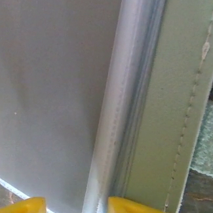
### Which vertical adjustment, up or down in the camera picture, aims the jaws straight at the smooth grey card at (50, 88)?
up

